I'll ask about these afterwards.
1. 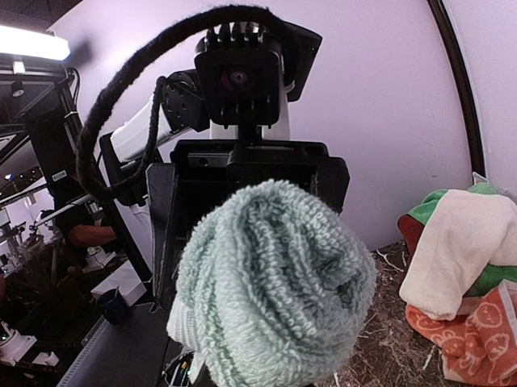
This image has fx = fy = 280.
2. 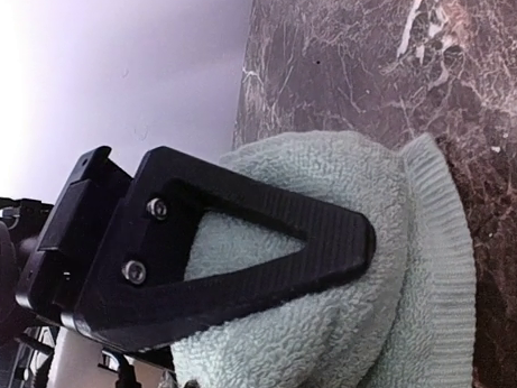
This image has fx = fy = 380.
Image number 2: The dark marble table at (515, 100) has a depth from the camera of 8.4 cm.
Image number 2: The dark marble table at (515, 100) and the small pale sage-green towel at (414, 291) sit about 5.9 cm from each other.
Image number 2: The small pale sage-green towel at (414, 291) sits 10.0 cm from the camera.
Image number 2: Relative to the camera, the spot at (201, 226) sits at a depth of 11.5 cm.
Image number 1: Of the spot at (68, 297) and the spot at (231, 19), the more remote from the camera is the spot at (68, 297).
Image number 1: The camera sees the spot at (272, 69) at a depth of 11.1 cm.
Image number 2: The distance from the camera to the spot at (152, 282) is 10.4 cm.
